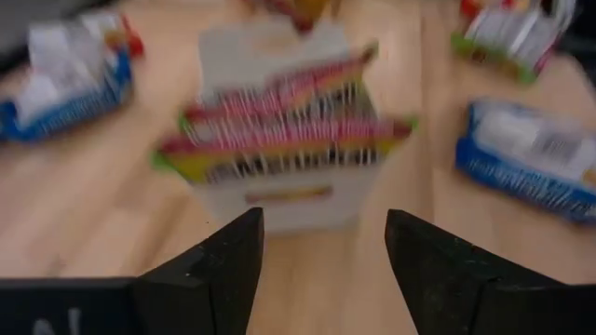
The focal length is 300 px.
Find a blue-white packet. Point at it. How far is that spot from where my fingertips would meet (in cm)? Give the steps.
Where the fingertips would meet: at (328, 223), depth: about 11.0 cm
Blue-white packet: at (524, 153), depth: about 24.9 cm
Forward = object depth - fingertip depth = 24.9 - 11.0 = 13.9 cm
Right of the fingertips: about 17.7 cm
Down from the fingertips: about -3.4 cm
Total distance = sqrt(forward^2 + right^2 + down^2) = sqrt(13.9^2 + 17.7^2 + (-3.4)^2) = 22.8 cm
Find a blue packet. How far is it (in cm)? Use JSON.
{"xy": [96, 102], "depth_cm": 31.6}
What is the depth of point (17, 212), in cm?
25.6
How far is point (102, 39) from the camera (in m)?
0.383
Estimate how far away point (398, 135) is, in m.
0.164
